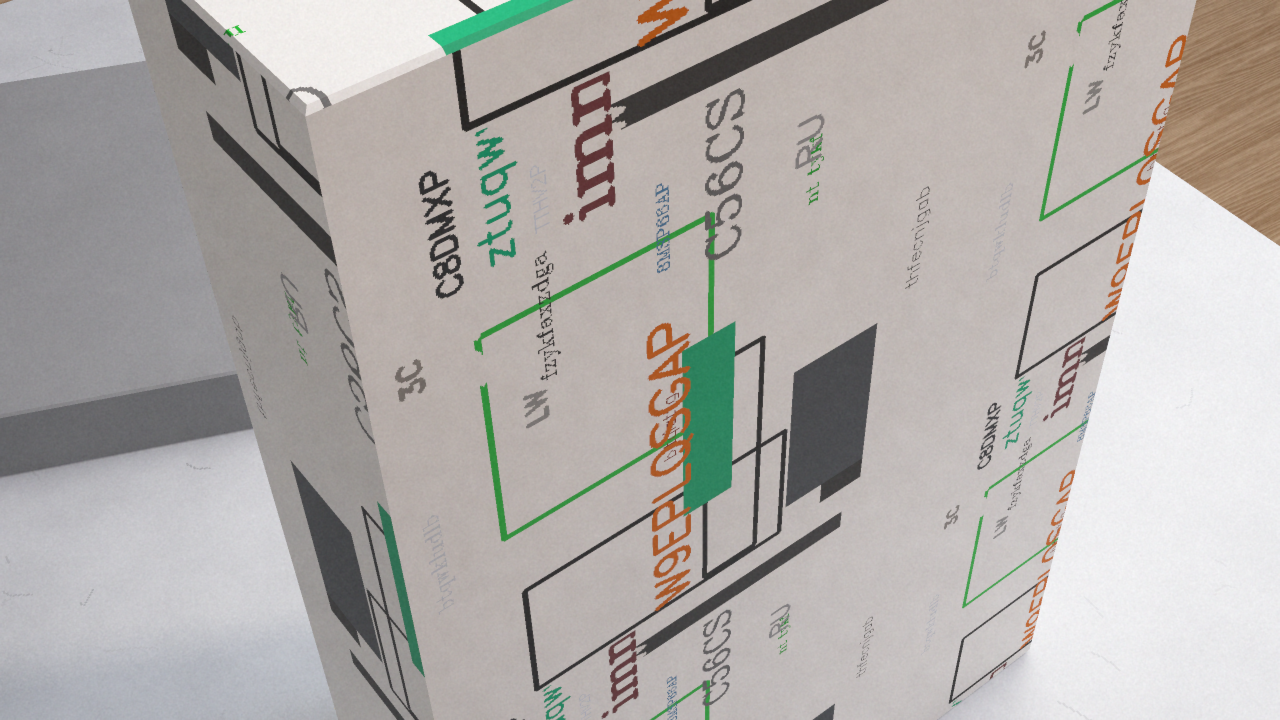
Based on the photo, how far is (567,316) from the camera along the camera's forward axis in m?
0.224

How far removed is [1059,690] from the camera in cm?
42.0

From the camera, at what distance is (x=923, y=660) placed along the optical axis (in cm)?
38.4

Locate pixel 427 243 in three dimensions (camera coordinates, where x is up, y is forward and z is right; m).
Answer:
(0.015, 0.198, -0.027)

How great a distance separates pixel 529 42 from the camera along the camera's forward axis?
19.0cm

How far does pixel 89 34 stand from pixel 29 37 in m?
0.025

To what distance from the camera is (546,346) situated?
0.225m

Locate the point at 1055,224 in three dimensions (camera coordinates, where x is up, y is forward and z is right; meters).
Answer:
(0.026, 0.300, 0.079)

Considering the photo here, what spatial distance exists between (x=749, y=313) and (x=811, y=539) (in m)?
0.074

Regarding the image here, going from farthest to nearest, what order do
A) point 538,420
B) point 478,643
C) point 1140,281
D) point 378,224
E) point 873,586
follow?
1. point 1140,281
2. point 873,586
3. point 478,643
4. point 538,420
5. point 378,224

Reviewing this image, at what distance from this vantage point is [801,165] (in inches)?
9.40

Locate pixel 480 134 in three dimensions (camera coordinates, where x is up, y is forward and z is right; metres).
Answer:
(0.028, 0.193, -0.019)

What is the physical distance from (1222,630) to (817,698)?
0.463 feet

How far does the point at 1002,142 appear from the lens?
271 millimetres

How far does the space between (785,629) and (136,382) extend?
239 millimetres

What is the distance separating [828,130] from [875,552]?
0.122 m

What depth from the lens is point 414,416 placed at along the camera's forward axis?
0.215m

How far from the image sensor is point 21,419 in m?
0.469

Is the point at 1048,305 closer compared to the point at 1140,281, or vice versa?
the point at 1048,305

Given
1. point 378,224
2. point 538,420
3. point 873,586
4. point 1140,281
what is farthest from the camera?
point 1140,281

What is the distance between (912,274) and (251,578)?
0.250 m

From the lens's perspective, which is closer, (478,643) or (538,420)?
(538,420)
